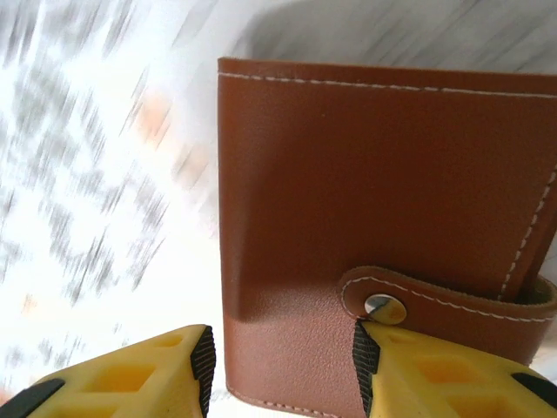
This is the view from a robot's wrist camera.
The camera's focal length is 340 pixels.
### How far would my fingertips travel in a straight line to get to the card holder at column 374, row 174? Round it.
roughly 5 centimetres

